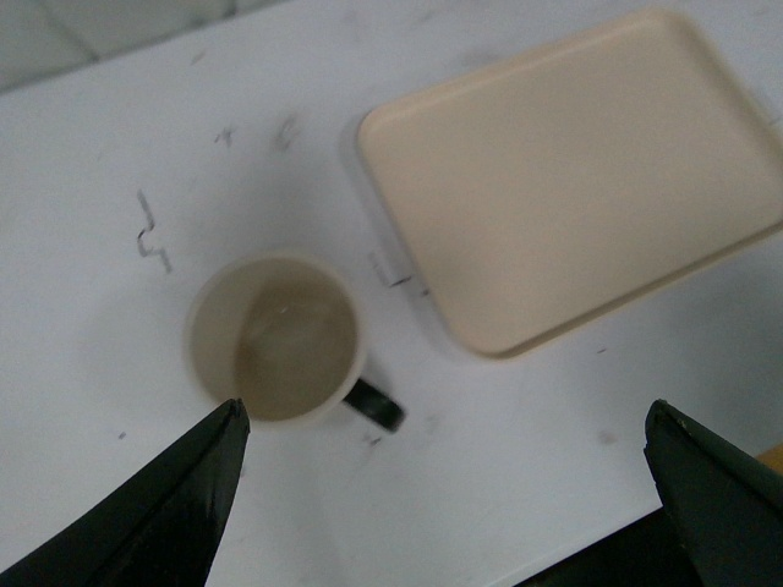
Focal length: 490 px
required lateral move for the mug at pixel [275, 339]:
Left.
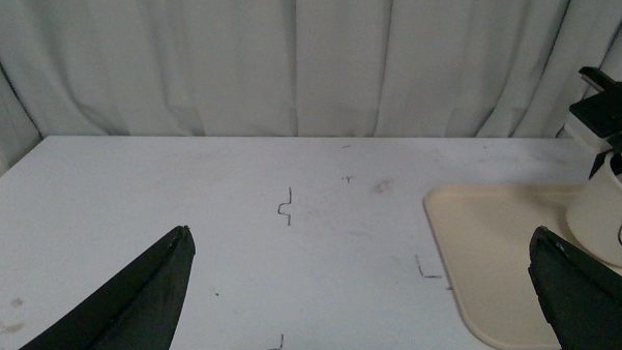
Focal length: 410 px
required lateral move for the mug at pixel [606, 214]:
Right.
